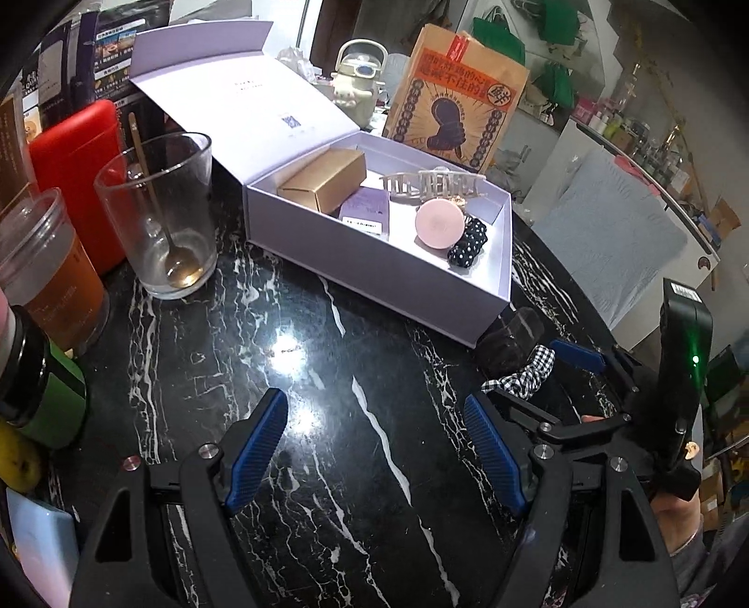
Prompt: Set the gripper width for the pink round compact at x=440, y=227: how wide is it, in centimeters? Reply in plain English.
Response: The pink round compact at x=440, y=227 has a width of 5.0 centimeters.

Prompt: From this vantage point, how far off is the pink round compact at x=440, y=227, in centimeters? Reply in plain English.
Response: Seen from the camera, the pink round compact at x=440, y=227 lies at a depth of 26.6 centimeters.

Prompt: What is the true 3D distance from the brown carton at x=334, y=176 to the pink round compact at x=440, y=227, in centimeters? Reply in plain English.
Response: The vector from the brown carton at x=334, y=176 to the pink round compact at x=440, y=227 has a length of 11.4 centimeters.

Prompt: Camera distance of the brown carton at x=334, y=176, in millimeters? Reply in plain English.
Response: In this image, the depth of the brown carton at x=334, y=176 is roughly 245 millimeters.

